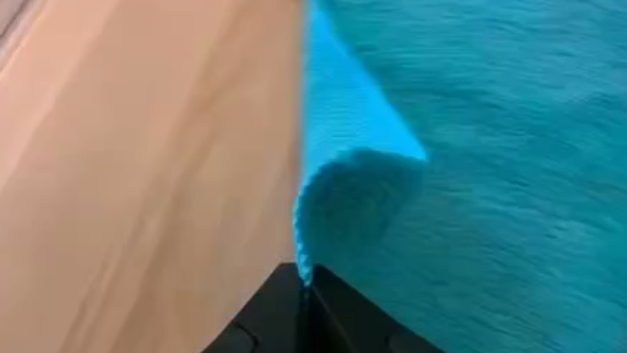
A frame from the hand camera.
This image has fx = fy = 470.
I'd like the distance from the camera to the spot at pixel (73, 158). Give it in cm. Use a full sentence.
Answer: In camera coordinates, the spot at pixel (73, 158) has a depth of 16 centimeters.
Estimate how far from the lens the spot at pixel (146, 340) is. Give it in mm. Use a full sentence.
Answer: In this image, the depth of the spot at pixel (146, 340) is roughly 143 millimeters.
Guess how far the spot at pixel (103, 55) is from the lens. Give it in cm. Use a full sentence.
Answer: From where the picture was taken, the spot at pixel (103, 55) is about 18 centimeters away.
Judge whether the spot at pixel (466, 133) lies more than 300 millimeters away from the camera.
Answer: no
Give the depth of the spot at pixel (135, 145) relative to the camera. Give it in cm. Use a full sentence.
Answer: From where the picture was taken, the spot at pixel (135, 145) is about 17 centimeters away.
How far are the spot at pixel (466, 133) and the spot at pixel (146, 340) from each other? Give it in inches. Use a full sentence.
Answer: Measured point to point, the spot at pixel (466, 133) and the spot at pixel (146, 340) are 5 inches apart.
